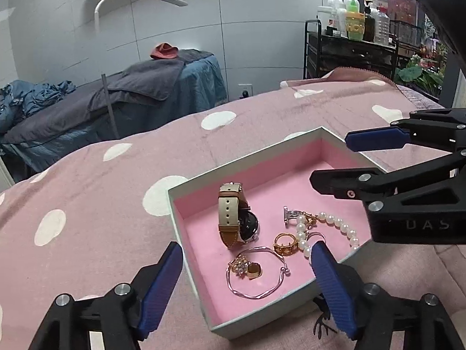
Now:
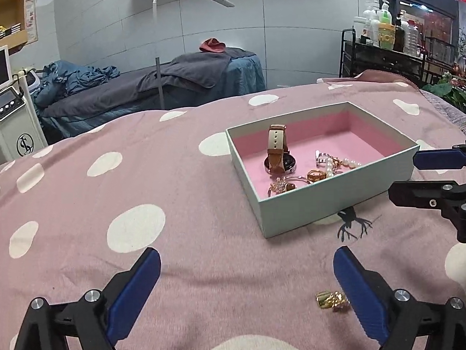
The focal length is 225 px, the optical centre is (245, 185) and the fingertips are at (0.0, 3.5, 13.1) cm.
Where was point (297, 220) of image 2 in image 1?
[263, 321]
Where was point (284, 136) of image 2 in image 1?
[239, 201]
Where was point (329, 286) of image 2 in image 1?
out of view
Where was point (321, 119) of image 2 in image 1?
[287, 155]
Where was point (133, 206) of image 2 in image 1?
[80, 294]
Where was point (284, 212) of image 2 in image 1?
[242, 326]
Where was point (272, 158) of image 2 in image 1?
[226, 236]
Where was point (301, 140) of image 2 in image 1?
[264, 184]
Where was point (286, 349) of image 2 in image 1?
out of view
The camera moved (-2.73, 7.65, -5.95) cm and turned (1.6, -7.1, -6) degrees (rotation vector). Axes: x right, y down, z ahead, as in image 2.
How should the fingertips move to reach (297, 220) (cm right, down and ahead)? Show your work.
Same point in image 1: (263, 321)
Lens distortion: too large to triangulate
Estimated depth ≈ 20.0 cm
Right of the camera ≈ 4.8 cm
Down from the camera ≈ 3.3 cm
Offset = (right, down, depth) − fingertips = (4.8, 3.3, 20.0) − (0.0, 3.5, 13.1) = (4.8, -0.2, 6.9) cm
If I closed now, would that point be between the fingertips? no
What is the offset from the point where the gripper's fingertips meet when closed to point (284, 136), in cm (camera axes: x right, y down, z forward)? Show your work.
Same point in image 1: (239, 201)
Lens distortion: small
Corrected for the turn = (239, 201) rotated by (-1.6, 7.1, 6) degrees = (265, 208)
Shift in y = 208 − 136 = 72 px
Pixels from centre = 208 − 185 = 23 px
Depth = (focal length × move down − pixels from centre × move ahead) / shift = (225 × 7.65 − 23 × (-5.95)) / 72 = (1721.25 − (-136.85)) / 72 = 1858.1 / 72 = 25.8 cm
Right of the camera ≈ 4.5 cm
Down from the camera ≈ -5.8 cm
Offset = (right, down, depth) − fingertips = (4.5, -5.8, 25.8) − (0.0, 3.5, 13.1) = (4.5, -9.3, 12.7) cm
If I closed now, would that point be between the fingertips? no
